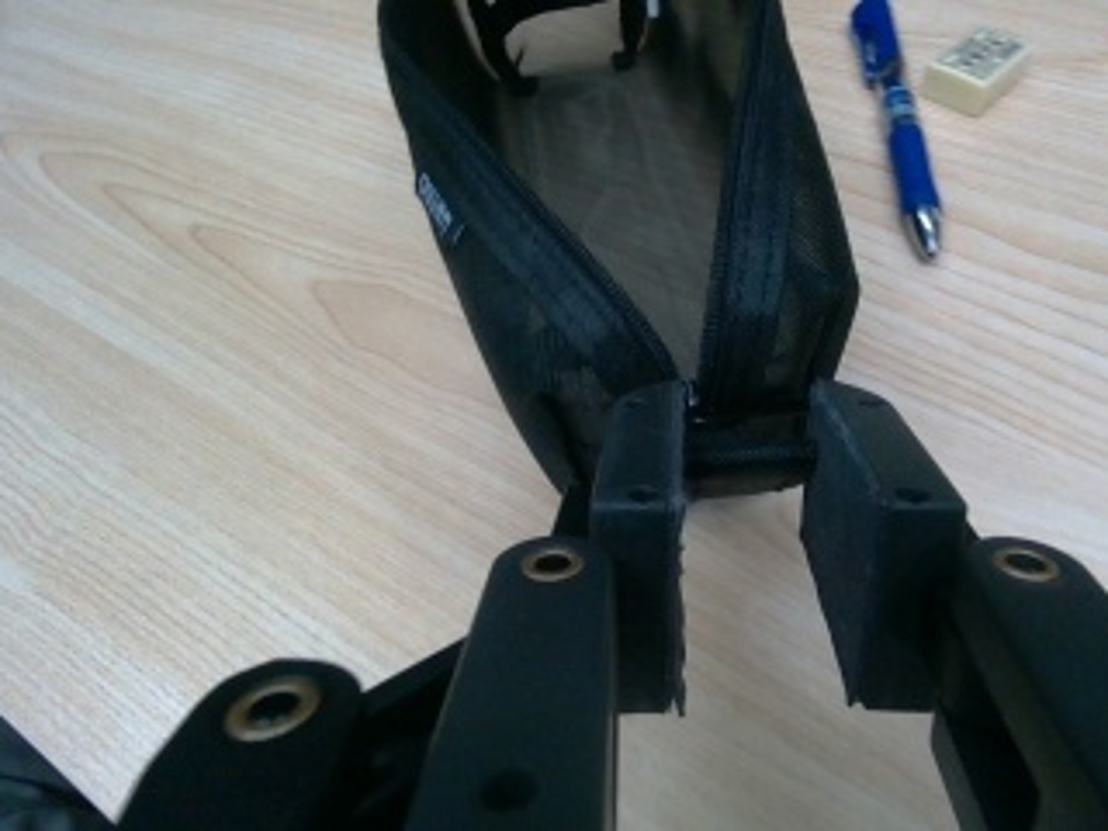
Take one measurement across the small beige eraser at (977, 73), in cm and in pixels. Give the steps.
True size ≈ 2.3 cm
Endpoints: (952, 49), (999, 95)
Apparent size = sqrt((999 - 952)^2 + (95 - 49)^2) = 66 px
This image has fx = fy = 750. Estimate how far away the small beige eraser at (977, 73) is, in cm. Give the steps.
Depth = focal length * true size / apparent size = 750 * 2.3 / 66 = 26.1 cm
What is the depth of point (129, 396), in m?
0.211
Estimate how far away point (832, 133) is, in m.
0.257
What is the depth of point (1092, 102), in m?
0.259
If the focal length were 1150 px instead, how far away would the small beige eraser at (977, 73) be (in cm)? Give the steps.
Depth = focal length * true size / apparent size = 1150 * 2.3 / 66 = 40.1 cm
